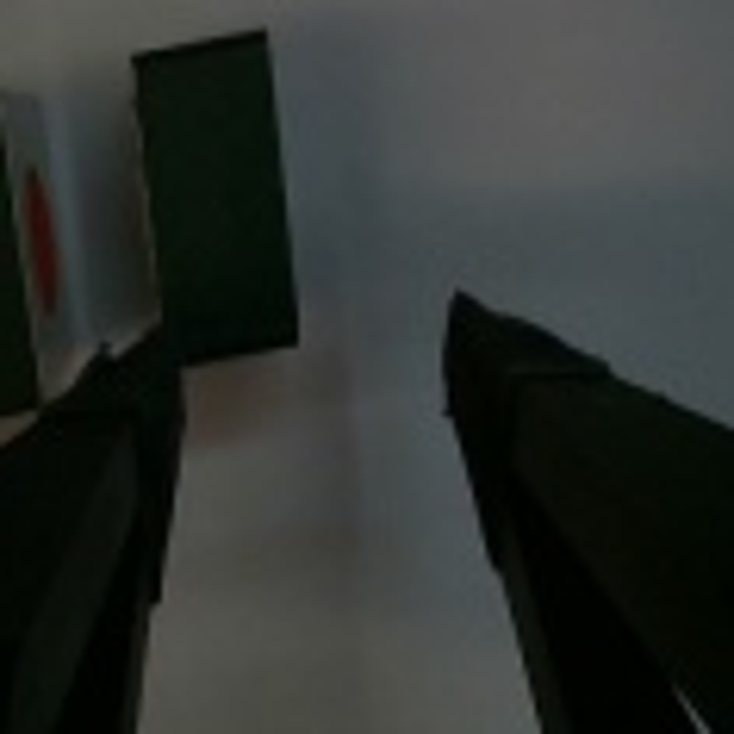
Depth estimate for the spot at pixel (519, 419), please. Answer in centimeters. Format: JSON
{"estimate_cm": 12}
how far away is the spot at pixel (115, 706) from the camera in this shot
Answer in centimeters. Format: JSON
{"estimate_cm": 11}
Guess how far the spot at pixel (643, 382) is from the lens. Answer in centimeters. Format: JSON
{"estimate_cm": 20}
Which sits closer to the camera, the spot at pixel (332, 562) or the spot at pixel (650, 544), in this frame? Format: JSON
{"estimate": "spot at pixel (650, 544)"}
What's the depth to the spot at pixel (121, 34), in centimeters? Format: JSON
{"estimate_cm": 17}
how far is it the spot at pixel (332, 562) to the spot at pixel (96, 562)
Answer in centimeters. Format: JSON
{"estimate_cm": 10}
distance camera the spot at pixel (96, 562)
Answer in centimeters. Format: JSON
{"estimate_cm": 9}
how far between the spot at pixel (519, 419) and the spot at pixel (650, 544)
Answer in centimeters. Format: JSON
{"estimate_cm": 3}
